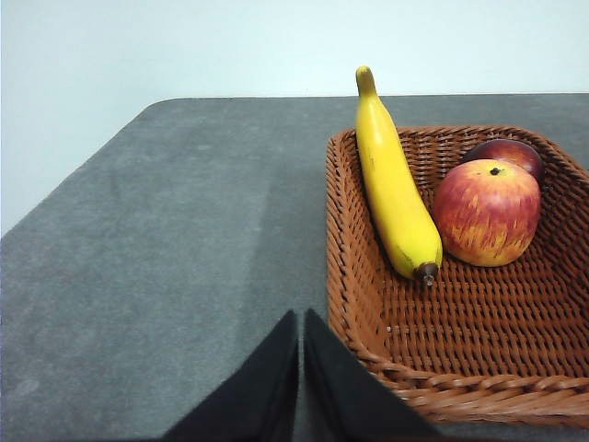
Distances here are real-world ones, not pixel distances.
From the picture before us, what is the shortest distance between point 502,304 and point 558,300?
0.038m

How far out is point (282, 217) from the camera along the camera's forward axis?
0.382 m

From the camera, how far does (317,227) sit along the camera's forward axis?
1.204ft

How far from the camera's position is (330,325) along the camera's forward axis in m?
0.198

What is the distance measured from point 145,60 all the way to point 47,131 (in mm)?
236

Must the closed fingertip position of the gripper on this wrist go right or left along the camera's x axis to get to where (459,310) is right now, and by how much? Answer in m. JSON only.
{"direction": "right", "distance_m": 0.101}

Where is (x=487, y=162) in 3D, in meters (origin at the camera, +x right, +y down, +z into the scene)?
(0.132, -0.042, 0.298)

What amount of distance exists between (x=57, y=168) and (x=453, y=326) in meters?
0.781

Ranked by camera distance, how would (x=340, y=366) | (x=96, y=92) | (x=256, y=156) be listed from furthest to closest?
1. (x=96, y=92)
2. (x=256, y=156)
3. (x=340, y=366)

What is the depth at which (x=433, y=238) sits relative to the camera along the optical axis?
0.270 m

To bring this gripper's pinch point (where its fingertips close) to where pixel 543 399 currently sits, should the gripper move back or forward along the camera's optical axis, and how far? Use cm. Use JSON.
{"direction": "forward", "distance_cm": 4.3}

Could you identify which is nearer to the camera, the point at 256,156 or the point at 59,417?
the point at 59,417

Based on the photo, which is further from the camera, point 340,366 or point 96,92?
point 96,92

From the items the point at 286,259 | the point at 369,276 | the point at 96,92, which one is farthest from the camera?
the point at 96,92

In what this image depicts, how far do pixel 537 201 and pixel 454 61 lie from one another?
18.32 inches

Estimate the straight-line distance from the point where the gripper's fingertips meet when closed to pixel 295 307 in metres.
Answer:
0.165

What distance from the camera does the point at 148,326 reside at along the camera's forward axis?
0.895 ft

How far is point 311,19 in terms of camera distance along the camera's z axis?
25.10 inches

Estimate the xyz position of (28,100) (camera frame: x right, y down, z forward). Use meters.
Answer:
(-0.470, -0.208, 0.721)

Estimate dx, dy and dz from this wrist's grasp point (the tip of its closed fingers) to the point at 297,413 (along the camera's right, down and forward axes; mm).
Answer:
(-3, 73, 100)

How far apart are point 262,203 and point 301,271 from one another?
0.365ft

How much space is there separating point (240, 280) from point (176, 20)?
1.666ft

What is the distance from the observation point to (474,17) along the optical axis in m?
0.632

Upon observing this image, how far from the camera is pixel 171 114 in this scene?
2.147ft

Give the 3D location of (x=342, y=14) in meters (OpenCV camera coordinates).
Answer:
(0.062, -0.313, 0.633)

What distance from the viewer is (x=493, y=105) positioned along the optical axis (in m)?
0.645

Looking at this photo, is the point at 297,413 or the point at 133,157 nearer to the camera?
the point at 297,413
